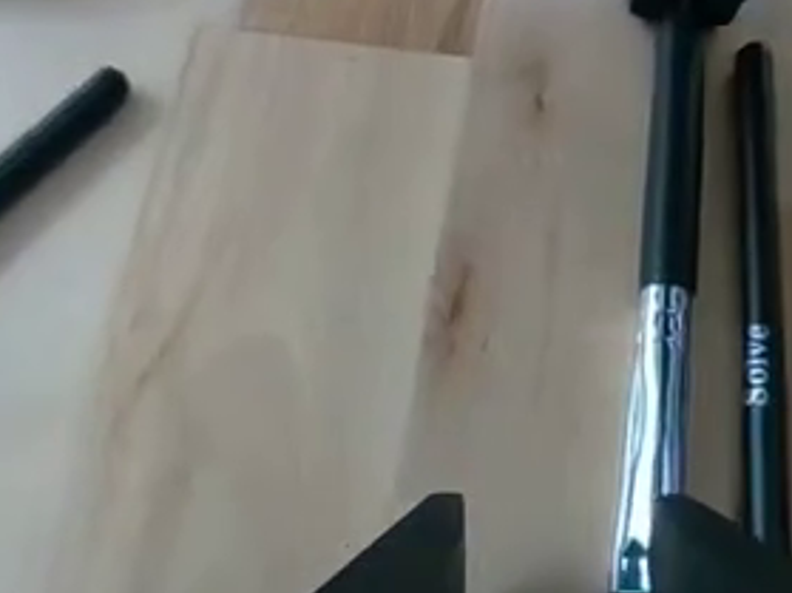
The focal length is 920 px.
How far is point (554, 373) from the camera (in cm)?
12.5
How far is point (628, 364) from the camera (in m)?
0.126
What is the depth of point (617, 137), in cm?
13.8
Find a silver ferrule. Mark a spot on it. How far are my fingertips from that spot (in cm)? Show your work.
Where the fingertips would meet: at (577, 545), depth ≈ 11.0 cm
Silver ferrule: at (651, 475), depth ≈ 11.8 cm
Forward = object depth − fingertip depth = 11.8 − 11.0 = 0.8 cm
Right of the fingertips ≈ 1.0 cm
Down from the fingertips ≈ -0.7 cm
Total distance = √(forward² + right² + down²) = √(0.8² + 1.0² + (-0.7)²) = 1.5 cm
